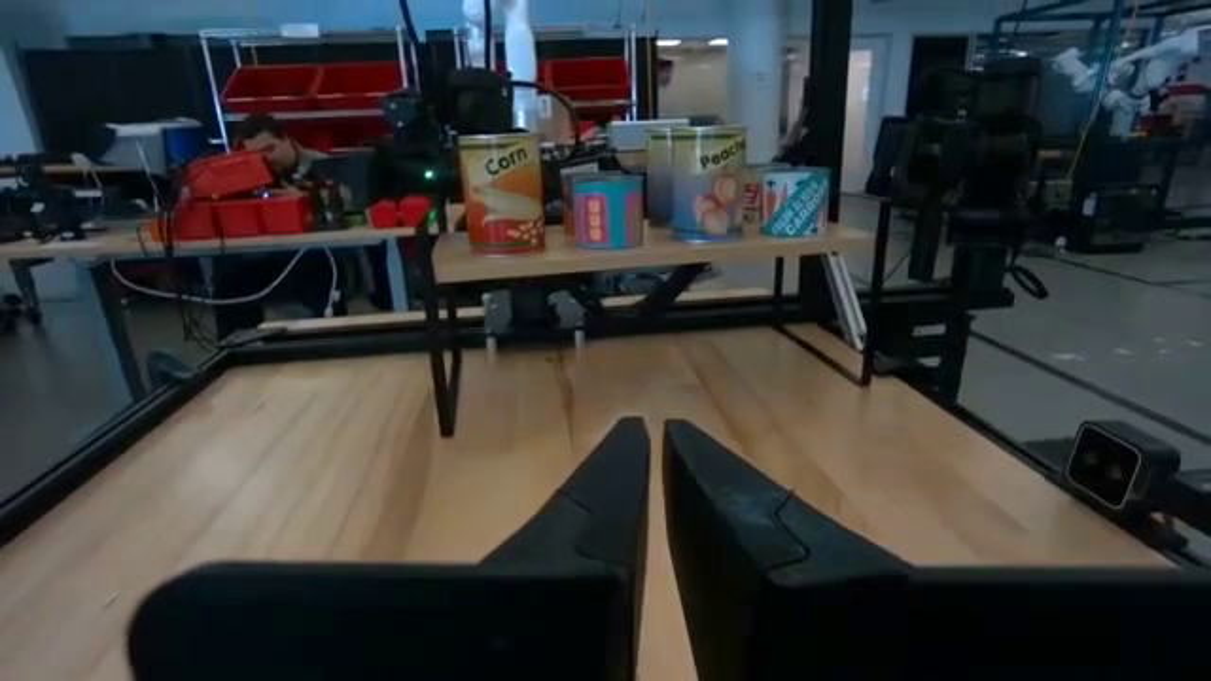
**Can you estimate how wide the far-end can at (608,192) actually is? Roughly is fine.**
About 0.06 m across.

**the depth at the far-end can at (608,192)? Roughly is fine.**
The depth is 0.52 m.

